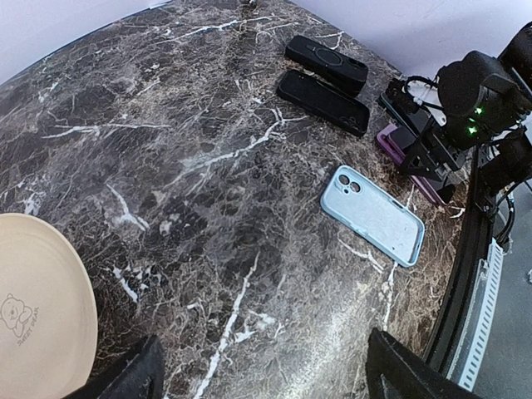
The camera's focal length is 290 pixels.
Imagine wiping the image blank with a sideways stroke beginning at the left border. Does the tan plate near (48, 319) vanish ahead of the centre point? yes
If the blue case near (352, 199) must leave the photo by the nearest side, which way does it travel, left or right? right
